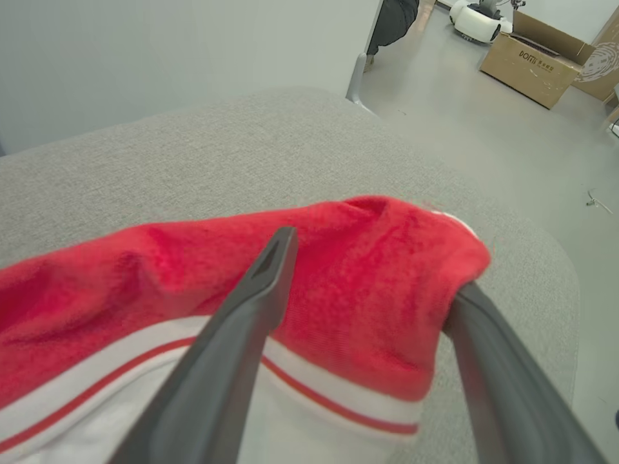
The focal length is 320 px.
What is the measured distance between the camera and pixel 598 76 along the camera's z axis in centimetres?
224.4

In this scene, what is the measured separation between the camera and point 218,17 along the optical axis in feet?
2.099

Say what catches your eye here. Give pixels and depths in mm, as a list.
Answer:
- cardboard box (532, 65): 1930 mm

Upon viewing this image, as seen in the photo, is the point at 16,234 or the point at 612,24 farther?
the point at 612,24

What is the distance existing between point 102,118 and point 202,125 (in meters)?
0.390

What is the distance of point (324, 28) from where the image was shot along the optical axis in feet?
2.725

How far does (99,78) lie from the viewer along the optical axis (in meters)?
0.585

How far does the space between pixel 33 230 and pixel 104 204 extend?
47 mm

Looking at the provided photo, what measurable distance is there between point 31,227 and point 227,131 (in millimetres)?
208

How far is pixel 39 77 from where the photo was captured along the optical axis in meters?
0.524

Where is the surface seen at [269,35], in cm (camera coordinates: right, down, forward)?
(-9.5, -47.4, 74.6)

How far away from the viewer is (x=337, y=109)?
48.5cm

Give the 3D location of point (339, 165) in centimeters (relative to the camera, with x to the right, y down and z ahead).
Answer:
(3.8, -8.2, 38.2)

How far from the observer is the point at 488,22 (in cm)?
227.1

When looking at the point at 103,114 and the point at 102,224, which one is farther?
the point at 103,114

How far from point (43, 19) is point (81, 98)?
0.136 metres

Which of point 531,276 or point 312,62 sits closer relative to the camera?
point 531,276

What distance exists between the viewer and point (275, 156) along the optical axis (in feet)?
1.190
